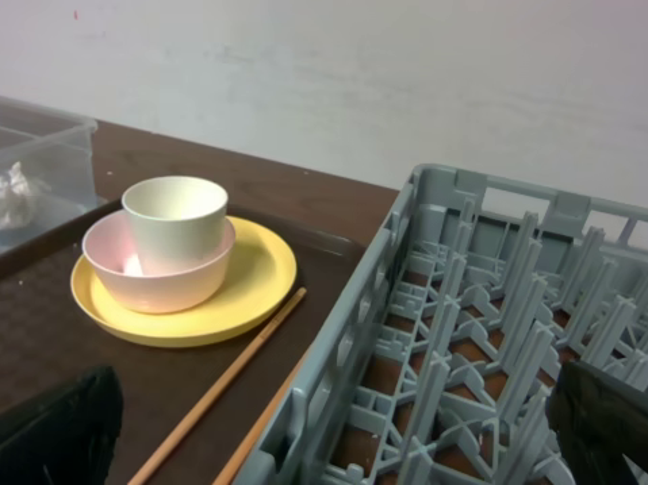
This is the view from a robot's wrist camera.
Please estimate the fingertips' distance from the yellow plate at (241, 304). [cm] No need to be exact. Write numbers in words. Twenty-eight centimetres.
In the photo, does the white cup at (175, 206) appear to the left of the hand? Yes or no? Yes.
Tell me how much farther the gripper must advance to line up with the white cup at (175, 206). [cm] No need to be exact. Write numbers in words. Twenty-six centimetres.
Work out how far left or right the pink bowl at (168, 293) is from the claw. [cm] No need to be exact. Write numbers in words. Twelve centimetres left.
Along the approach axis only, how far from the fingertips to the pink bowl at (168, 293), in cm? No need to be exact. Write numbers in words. Twenty-one centimetres.
